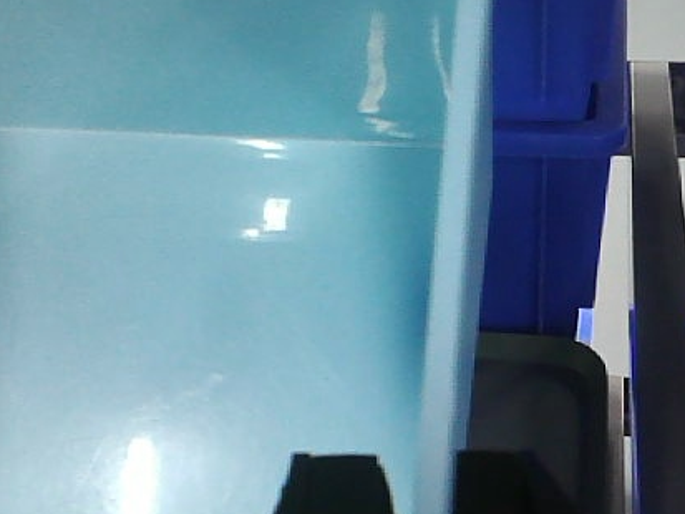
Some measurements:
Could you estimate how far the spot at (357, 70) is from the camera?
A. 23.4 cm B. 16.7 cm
A. 23.4 cm
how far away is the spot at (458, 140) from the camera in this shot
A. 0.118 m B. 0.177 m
A. 0.118 m
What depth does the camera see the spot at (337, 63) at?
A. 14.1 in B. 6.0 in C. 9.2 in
C. 9.2 in
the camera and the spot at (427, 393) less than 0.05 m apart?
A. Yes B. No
B. No
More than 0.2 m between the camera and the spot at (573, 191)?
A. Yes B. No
A. Yes
